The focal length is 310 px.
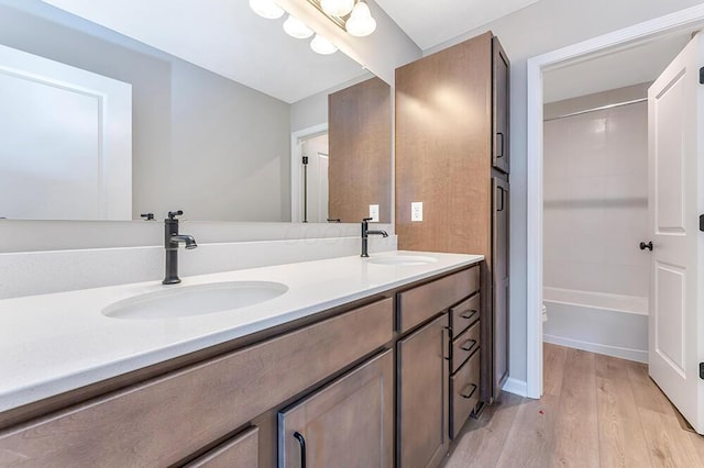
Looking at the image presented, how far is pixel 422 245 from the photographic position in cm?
186

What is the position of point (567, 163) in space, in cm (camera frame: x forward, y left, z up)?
(313, -220, 73)

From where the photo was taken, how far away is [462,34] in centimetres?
205

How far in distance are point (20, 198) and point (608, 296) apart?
3893 mm

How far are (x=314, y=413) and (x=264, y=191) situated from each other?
0.87m

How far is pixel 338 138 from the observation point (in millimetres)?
1665

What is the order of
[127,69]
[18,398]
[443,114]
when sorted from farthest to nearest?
[443,114] > [127,69] > [18,398]

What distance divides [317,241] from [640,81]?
10.4 feet

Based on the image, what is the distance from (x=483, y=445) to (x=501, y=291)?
76 centimetres

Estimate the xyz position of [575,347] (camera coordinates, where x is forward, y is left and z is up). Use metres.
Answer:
(2.45, -1.79, -0.91)

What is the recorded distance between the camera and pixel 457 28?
2.00 m

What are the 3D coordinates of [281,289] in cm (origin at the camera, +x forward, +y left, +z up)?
(87, 20, -16)

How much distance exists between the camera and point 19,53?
2.37ft

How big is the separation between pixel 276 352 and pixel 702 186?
2.05 m

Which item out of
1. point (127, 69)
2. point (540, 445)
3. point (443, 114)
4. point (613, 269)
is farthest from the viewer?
point (613, 269)

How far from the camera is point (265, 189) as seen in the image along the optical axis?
4.14ft

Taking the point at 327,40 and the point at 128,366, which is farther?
the point at 327,40

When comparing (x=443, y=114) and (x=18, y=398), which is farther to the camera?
(x=443, y=114)

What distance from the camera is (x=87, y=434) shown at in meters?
0.35

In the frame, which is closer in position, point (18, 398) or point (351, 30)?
point (18, 398)

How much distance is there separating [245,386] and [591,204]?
3576 millimetres

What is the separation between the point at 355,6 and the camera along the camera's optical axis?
1.55 m

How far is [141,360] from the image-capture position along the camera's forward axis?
15.7 inches
